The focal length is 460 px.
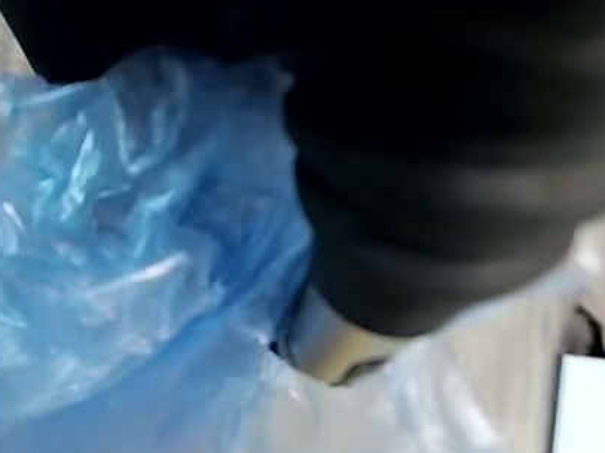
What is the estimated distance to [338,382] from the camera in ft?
0.311

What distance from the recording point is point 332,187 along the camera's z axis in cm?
6.5

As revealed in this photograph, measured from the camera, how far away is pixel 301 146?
6.6 centimetres

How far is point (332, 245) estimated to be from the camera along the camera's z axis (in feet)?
0.232

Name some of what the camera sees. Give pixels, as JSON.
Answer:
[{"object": "packed blue plastic bag", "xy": [46, 287]}]

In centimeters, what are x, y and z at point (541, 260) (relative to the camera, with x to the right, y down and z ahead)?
(3.0, 0.5, 6.4)

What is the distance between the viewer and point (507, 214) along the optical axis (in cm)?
5.7

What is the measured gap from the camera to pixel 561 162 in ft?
0.177

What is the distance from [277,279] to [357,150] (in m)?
0.046

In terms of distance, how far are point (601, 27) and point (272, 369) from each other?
7.9 cm

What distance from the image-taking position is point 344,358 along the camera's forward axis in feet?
0.293

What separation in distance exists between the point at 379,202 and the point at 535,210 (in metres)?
0.017

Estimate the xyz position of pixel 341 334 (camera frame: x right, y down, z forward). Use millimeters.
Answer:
(7, 20, 86)

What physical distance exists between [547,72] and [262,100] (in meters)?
0.065

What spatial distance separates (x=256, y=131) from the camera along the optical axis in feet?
0.339
